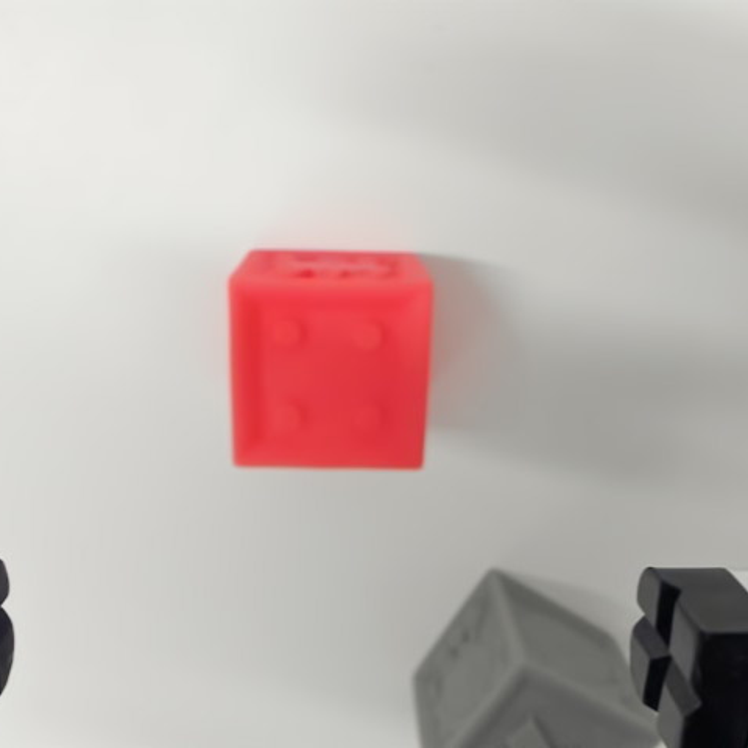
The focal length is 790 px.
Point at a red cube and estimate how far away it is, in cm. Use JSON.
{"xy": [331, 326], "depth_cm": 21.1}
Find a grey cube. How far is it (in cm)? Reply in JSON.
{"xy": [521, 673], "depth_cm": 24.1}
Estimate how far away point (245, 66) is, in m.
0.24
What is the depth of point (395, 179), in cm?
25.0
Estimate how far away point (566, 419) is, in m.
0.27
